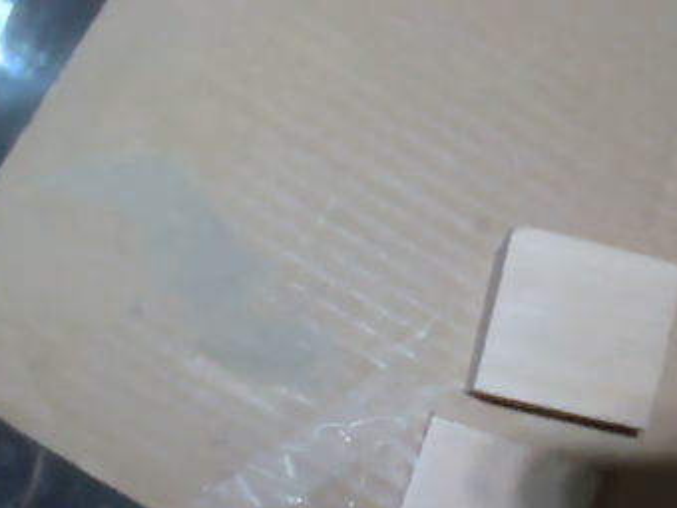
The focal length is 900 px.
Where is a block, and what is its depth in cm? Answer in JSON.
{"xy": [584, 295], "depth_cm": 25.2}
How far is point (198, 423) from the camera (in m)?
0.300
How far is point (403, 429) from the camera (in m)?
0.300
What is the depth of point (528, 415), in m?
0.298
